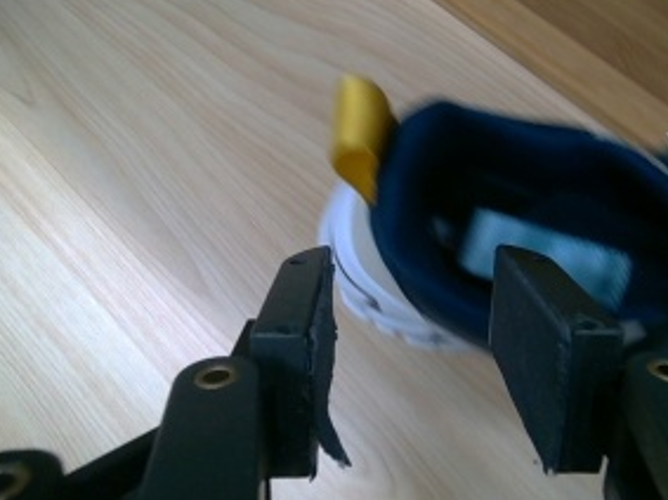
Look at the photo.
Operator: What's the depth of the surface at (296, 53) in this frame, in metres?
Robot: 0.264
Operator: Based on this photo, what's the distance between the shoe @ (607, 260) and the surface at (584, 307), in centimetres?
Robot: 10.0
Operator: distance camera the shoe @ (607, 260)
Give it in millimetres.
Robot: 160
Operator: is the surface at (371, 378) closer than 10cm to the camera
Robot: no
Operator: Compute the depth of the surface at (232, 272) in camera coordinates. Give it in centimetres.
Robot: 24.2
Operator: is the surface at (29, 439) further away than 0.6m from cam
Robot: no
